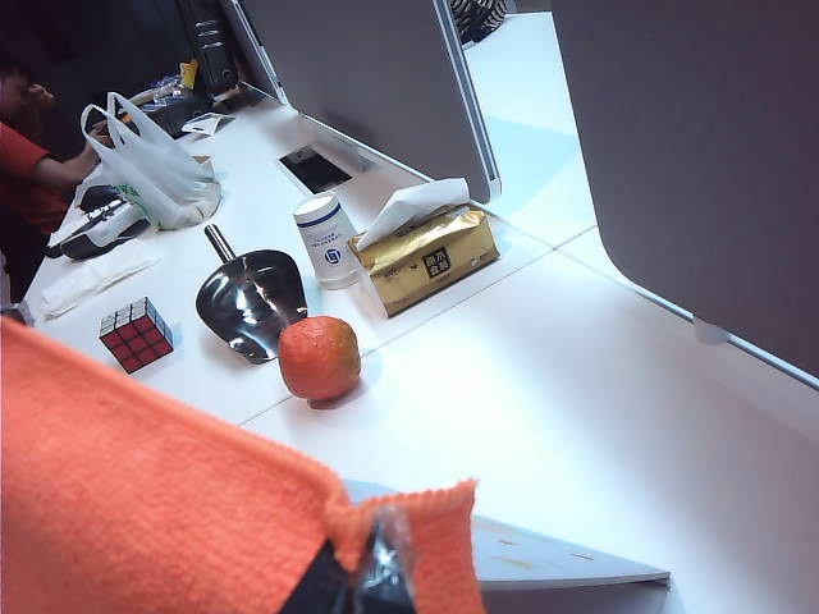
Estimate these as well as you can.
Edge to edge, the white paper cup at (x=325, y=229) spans 0.059 metres.
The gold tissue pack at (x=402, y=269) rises 0.061 metres from the table.
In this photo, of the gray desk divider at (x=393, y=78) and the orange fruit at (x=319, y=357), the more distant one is the gray desk divider.
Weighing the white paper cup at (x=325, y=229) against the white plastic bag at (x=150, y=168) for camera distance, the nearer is the white paper cup.
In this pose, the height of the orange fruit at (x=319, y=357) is 0.071 metres.
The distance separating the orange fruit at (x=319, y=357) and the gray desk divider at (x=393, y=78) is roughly 0.434 metres.
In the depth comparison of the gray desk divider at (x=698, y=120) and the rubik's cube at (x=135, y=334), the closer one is the gray desk divider.
